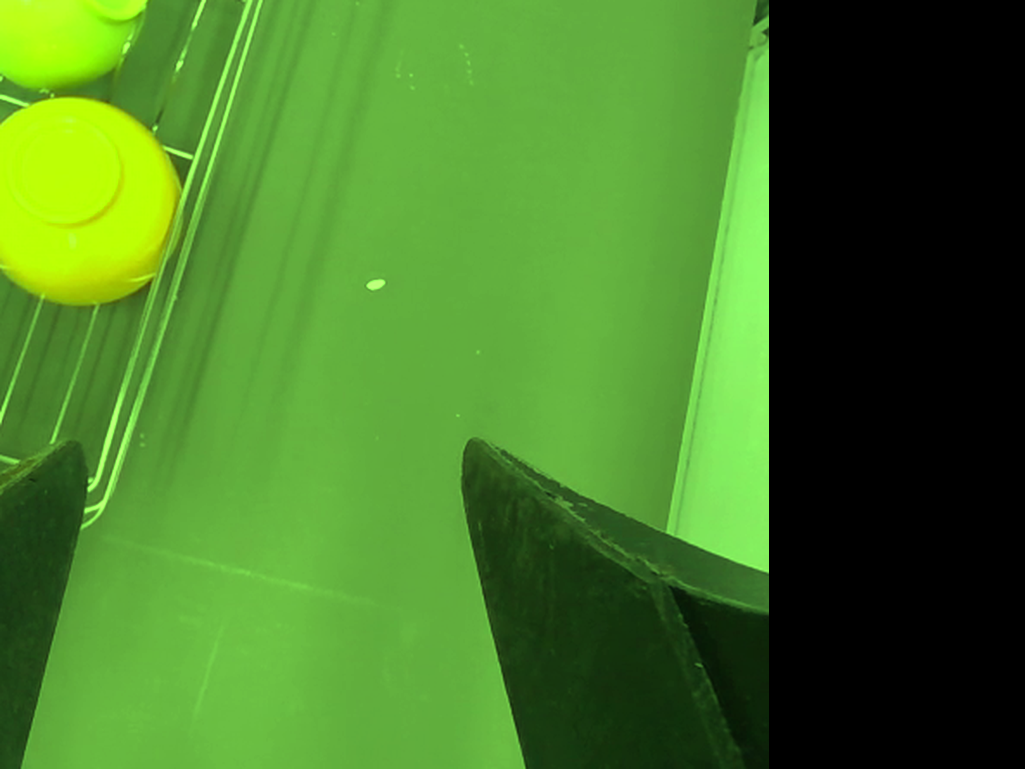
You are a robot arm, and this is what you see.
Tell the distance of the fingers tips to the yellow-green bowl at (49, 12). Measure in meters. 0.273 m
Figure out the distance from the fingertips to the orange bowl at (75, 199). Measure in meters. 0.225 m
